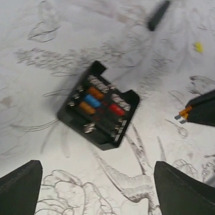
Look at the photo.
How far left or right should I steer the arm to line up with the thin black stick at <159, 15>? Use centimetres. Right 11.2 centimeters.
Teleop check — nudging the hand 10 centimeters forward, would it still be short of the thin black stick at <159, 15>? Yes.
